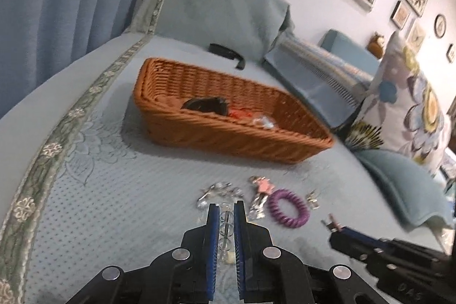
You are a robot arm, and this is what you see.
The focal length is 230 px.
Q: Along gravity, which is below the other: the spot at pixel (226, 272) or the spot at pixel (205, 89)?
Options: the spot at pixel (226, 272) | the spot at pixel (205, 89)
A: the spot at pixel (226, 272)
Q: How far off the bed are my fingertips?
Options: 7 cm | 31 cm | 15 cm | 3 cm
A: 7 cm
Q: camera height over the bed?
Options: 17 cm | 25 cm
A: 17 cm
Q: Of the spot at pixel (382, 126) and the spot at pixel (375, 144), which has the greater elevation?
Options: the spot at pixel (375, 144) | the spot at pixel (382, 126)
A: the spot at pixel (382, 126)
